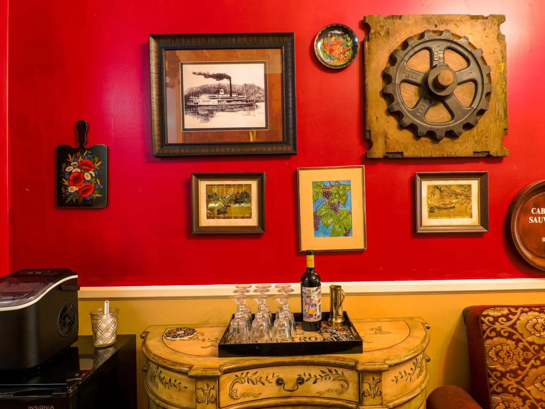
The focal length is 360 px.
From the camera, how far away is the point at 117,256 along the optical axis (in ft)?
6.96

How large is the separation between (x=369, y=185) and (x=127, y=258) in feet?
4.75

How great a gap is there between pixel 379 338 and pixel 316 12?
1.78 m

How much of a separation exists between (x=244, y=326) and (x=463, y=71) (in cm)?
179

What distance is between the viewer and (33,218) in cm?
214

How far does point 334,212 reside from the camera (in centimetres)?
205

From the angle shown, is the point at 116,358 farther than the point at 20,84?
No

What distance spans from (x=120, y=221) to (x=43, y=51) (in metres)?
1.05

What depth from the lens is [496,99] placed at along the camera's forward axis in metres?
2.00

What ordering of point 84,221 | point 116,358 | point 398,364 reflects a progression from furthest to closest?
1. point 84,221
2. point 116,358
3. point 398,364

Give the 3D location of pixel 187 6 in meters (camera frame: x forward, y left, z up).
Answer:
(2.09, 0.48, 1.12)

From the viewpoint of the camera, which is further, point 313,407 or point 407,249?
point 407,249

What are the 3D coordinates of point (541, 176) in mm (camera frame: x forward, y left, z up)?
(2020, -1547, 161)

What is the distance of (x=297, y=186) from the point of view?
6.79ft

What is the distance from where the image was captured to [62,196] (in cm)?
211

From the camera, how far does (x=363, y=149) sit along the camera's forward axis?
2064mm

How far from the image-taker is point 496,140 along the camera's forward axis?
1997 millimetres

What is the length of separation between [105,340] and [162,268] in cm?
46

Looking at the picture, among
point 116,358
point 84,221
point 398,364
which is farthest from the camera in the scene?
point 84,221

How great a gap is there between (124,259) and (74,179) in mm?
527

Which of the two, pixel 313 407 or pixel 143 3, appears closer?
pixel 313 407

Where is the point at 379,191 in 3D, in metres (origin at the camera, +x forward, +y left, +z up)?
(2.06, -0.62, 0.07)

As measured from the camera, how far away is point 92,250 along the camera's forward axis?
2.12 m
